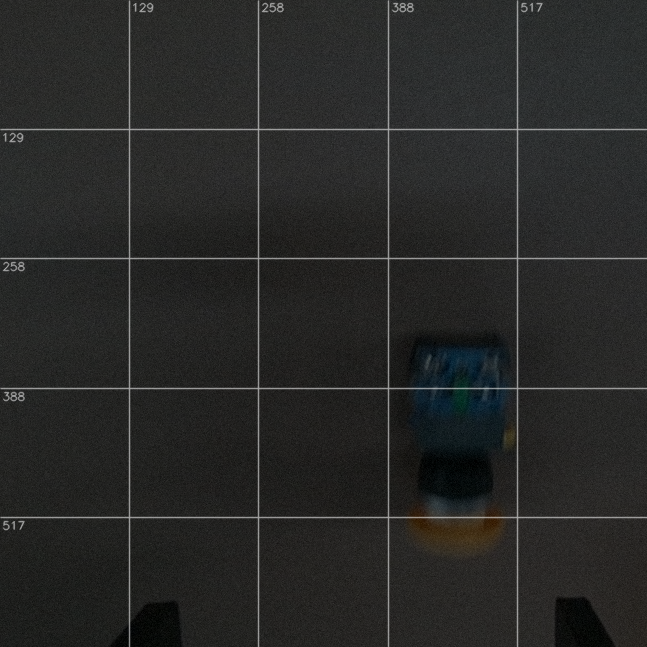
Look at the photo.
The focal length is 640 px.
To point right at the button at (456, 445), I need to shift 28 mm right and 28 mm up.
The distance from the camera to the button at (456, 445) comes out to 230 mm.
